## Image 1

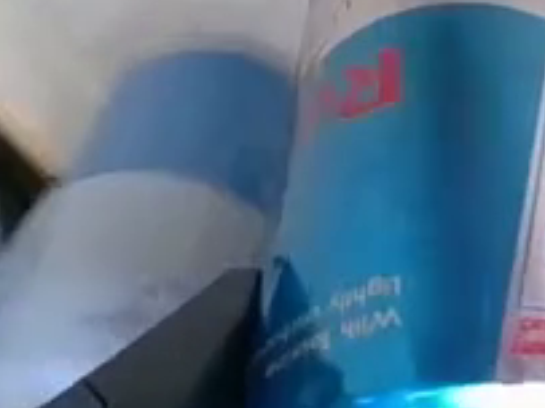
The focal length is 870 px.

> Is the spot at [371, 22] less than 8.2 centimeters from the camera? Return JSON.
{"result": false}
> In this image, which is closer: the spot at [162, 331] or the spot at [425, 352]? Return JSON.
{"result": "spot at [425, 352]"}
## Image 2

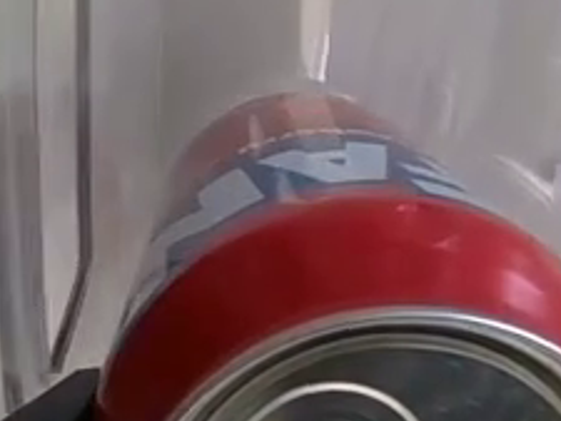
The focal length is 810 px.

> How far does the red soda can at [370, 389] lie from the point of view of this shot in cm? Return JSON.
{"result_cm": 8}
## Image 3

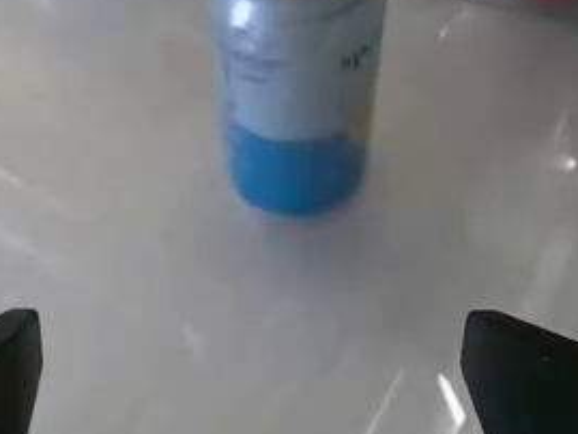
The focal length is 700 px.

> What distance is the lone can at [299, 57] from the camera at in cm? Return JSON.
{"result_cm": 26}
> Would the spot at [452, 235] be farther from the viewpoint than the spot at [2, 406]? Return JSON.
{"result": true}
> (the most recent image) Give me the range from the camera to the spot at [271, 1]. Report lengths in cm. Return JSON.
{"result_cm": 24}
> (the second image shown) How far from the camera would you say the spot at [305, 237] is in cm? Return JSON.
{"result_cm": 9}
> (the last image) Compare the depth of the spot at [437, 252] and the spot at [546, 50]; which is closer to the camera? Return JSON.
{"result": "spot at [437, 252]"}
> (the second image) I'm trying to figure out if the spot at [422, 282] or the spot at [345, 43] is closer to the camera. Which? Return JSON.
{"result": "spot at [422, 282]"}
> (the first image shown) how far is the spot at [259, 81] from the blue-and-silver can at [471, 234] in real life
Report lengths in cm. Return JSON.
{"result_cm": 15}
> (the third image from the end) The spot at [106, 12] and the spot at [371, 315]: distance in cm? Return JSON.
{"result_cm": 17}
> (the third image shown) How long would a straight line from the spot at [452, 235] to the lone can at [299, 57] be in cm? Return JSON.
{"result_cm": 12}
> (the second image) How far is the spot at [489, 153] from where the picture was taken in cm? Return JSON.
{"result_cm": 22}
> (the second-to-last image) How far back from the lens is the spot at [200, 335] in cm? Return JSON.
{"result_cm": 9}
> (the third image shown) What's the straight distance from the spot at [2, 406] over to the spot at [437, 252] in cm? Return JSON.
{"result_cm": 25}
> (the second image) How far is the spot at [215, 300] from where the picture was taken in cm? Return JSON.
{"result_cm": 9}
